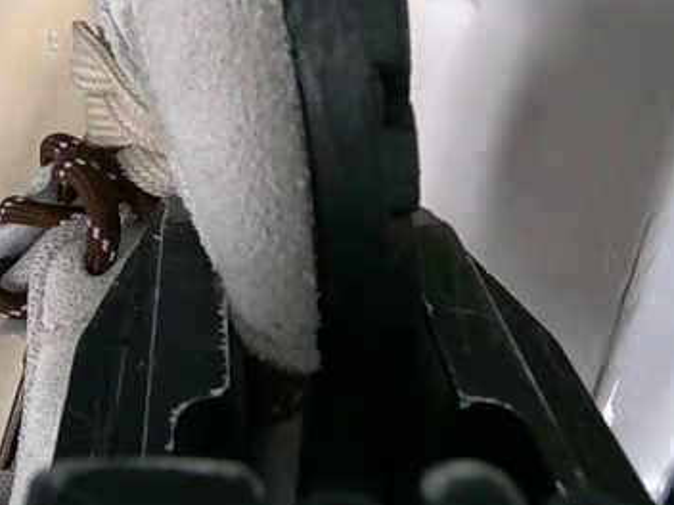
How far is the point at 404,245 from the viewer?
68 mm

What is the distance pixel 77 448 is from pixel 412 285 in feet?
0.103

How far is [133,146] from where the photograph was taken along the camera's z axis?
10.5 cm

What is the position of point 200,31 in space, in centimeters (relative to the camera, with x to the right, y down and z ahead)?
(-1.1, -1.8, 6.0)

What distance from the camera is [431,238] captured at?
0.268ft

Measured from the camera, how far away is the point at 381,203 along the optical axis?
6.5 cm

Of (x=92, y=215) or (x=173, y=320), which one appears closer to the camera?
(x=173, y=320)

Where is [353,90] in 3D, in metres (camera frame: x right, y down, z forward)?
(0.001, -0.013, 0.062)

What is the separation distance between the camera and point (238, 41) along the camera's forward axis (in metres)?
0.060

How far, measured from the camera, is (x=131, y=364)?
0.062m

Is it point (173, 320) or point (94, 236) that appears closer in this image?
point (173, 320)

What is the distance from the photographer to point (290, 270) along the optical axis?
0.214 ft

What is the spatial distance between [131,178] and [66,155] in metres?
0.011

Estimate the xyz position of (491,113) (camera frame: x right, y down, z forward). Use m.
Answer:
(0.043, -0.039, 0.216)

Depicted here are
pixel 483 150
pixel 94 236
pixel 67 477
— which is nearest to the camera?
pixel 67 477

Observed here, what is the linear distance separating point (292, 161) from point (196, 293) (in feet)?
0.051

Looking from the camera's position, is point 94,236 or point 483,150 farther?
point 483,150

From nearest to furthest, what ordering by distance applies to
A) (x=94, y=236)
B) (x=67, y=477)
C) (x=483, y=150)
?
(x=67, y=477)
(x=94, y=236)
(x=483, y=150)

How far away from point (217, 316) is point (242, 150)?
0.015m

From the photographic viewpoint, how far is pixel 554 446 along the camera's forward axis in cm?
6.5

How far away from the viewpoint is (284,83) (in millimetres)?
61

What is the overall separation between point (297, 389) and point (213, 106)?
1.05 inches
